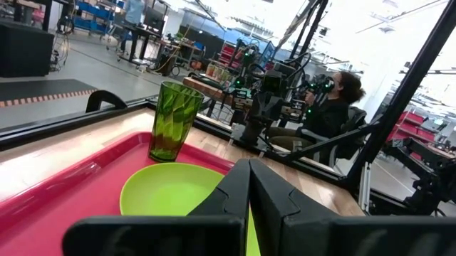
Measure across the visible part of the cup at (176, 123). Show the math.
Actual size ≈ 7.1 cm
Edge pixels: (155, 119), (190, 127)
Size in the image = √((190 - 155)² + (127 - 119)²) = 36 px
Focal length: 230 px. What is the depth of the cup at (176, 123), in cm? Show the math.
Depth = focal length × actual size / size in the image = 230 × 7.1 / 36 = 45.4 cm
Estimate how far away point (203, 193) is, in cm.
42.8
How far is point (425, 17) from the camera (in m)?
3.974
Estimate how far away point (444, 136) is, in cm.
479.1
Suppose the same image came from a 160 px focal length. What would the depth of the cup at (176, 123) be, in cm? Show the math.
Depth = focal length × actual size / size in the image = 160 × 7.1 / 36 = 31.6 cm
